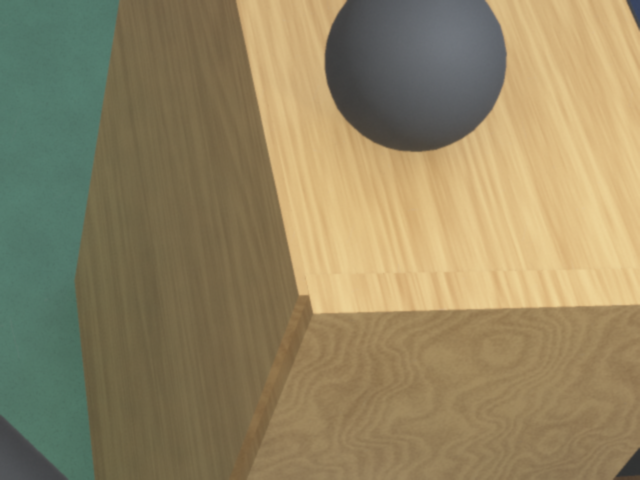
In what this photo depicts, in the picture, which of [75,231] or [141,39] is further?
[75,231]

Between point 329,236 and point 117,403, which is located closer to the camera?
point 329,236

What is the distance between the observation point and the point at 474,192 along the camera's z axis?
525mm

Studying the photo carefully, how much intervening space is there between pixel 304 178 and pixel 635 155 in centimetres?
14.1

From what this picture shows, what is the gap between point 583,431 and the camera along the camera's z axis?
0.59m

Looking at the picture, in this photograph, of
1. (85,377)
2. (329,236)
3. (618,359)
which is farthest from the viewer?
(85,377)

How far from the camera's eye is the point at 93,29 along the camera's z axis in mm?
1236

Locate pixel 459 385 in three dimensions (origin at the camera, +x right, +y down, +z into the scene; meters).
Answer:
(0.053, 0.056, 0.534)

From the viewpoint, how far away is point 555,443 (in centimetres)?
59.2

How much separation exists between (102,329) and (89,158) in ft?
0.84

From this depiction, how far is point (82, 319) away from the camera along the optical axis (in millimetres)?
1026

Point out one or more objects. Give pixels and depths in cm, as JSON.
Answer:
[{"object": "ball", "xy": [415, 69], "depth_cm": 47.9}]

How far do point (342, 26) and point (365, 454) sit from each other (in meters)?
0.18

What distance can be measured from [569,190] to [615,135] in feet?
0.14

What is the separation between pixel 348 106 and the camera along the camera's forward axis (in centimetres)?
49.9

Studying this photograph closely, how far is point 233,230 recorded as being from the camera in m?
0.57

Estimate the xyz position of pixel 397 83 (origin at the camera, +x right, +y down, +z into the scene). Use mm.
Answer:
(27, -54, 482)

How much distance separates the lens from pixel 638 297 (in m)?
0.51
